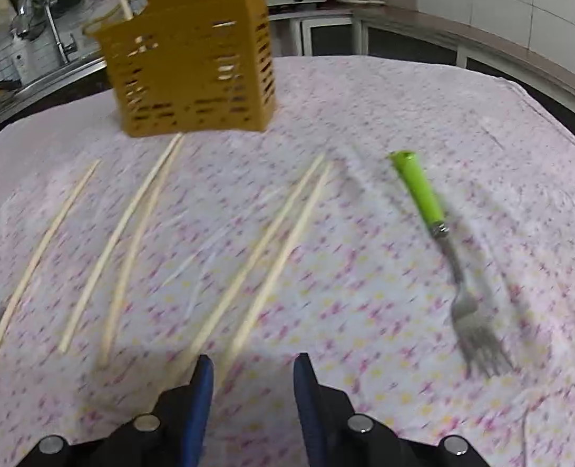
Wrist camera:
Question: the point at column 106, row 137 vs the point at column 15, row 119, which is further away
a: the point at column 106, row 137
b: the point at column 15, row 119
Answer: b

Question: What's the depth of the point at column 388, row 192 in this frame?
a: 463 millimeters
b: 223 millimeters
Answer: b

Question: Depth comparison between the point at column 44, row 52 and the point at column 68, row 306: which is farther?
a: the point at column 44, row 52
b: the point at column 68, row 306
Answer: a

